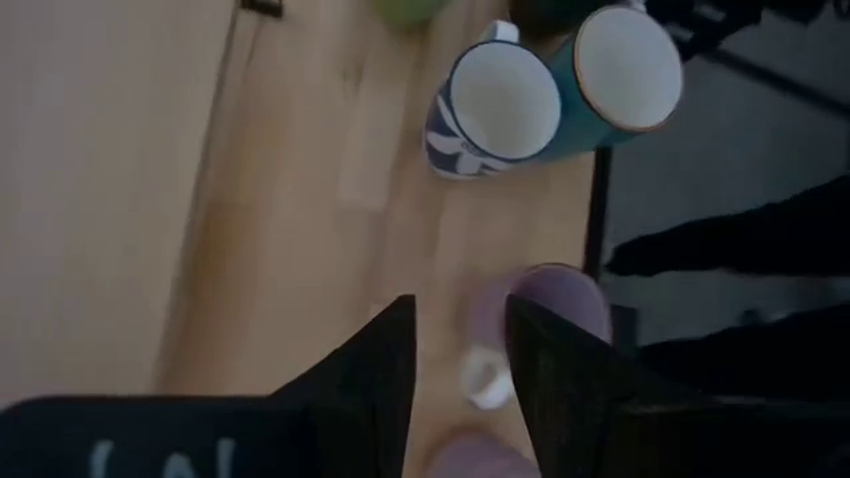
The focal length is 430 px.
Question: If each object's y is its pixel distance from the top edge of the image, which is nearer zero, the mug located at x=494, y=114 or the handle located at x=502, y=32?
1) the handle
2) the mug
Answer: 1

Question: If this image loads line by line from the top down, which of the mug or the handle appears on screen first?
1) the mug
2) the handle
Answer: 2

